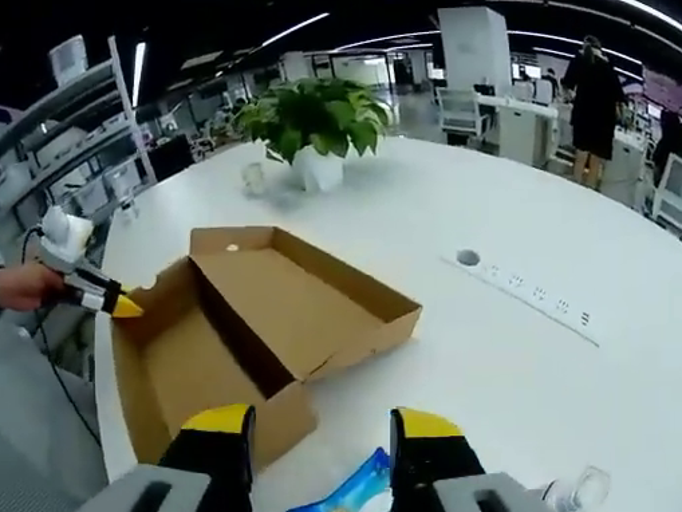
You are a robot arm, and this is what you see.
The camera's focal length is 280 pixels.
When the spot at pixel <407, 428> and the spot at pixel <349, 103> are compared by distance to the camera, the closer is the spot at pixel <407, 428>.
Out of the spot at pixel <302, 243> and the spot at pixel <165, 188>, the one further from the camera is the spot at pixel <165, 188>.
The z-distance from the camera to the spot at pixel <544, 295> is 330 mm.
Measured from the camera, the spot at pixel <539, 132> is 2211 mm away.
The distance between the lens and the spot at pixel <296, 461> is 213 mm.
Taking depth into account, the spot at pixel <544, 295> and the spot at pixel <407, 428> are 365 mm apart.
